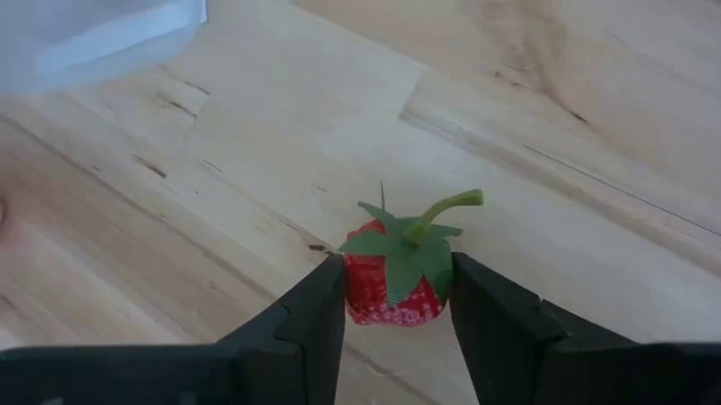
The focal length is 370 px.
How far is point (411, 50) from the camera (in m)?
0.126
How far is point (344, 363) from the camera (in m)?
0.125
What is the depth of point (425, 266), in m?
0.093
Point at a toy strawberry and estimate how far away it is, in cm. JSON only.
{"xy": [394, 276], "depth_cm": 9.1}
